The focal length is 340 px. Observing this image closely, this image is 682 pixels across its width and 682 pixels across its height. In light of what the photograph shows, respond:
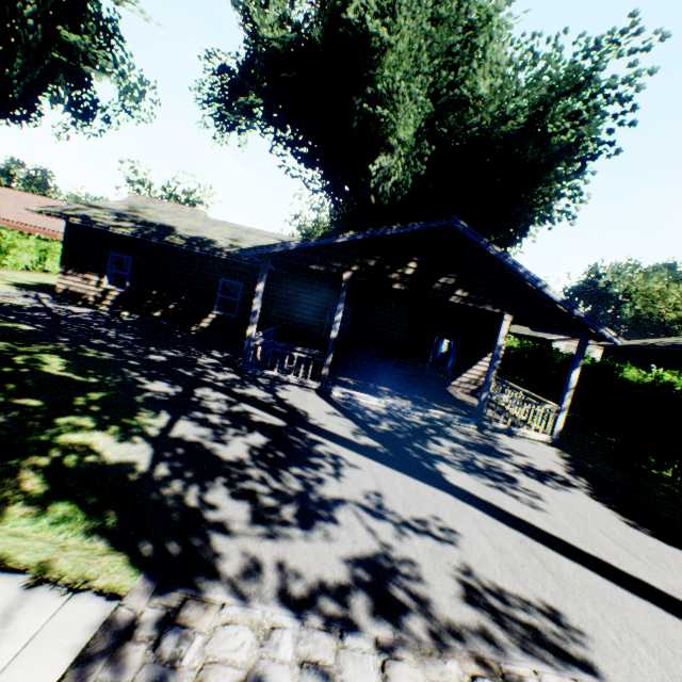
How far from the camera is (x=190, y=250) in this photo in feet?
49.5

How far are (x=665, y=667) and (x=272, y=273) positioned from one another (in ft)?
48.4

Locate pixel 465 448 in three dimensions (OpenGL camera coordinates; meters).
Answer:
(3.11, -2.68, -8.53)

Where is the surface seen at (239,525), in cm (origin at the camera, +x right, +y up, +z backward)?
(-119, -217, -400)

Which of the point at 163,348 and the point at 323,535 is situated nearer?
the point at 323,535

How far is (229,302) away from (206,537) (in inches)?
911

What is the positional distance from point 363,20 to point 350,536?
73.2ft

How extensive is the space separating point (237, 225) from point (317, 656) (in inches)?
791

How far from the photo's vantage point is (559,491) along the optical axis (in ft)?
23.6

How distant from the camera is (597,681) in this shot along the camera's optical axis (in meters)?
3.09

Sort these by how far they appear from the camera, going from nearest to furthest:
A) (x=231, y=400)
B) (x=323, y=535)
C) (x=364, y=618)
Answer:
(x=364, y=618), (x=323, y=535), (x=231, y=400)

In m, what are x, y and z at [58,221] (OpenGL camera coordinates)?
(-38.87, 16.47, -46.84)

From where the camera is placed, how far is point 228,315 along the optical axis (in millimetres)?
15375

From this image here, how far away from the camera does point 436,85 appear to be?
18.0 metres

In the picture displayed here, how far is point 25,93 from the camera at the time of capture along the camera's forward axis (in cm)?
2106

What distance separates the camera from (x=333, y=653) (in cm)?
279

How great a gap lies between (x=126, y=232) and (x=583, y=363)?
812 inches

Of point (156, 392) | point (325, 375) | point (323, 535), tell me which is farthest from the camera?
point (325, 375)

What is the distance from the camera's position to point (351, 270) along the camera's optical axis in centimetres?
1021

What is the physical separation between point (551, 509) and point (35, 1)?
27.4m

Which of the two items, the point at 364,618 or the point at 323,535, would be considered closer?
the point at 364,618

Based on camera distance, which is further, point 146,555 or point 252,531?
point 252,531

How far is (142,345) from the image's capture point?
36.2 feet
